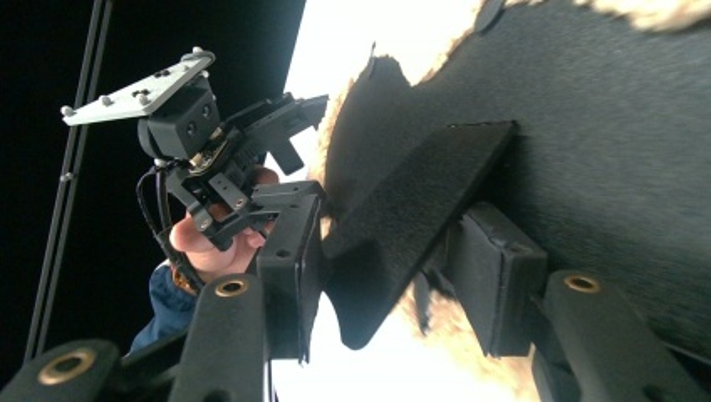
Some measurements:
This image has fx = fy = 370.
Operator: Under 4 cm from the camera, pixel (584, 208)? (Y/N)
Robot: N
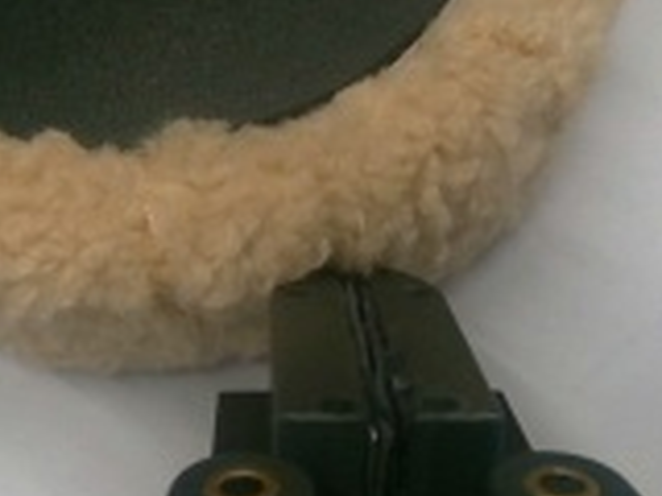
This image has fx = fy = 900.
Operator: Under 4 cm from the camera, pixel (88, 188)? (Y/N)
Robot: N
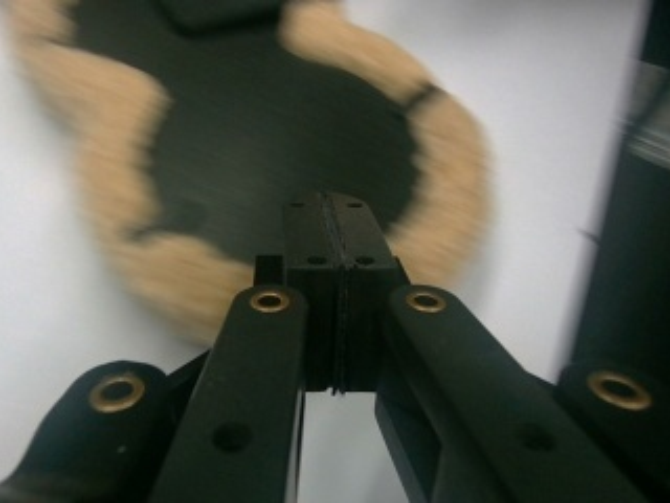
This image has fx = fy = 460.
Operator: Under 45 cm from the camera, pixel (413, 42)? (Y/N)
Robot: Y
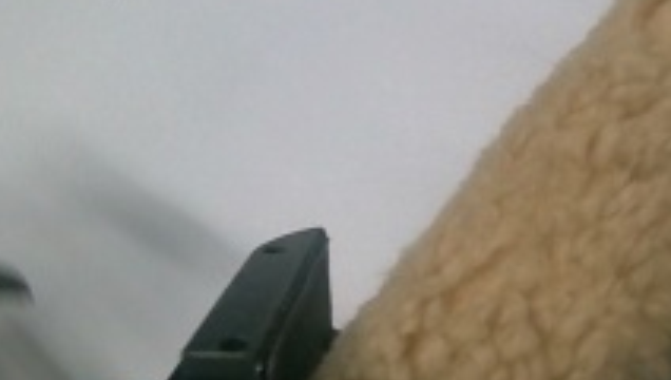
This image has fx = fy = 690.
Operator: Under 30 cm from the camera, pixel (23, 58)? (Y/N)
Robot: N
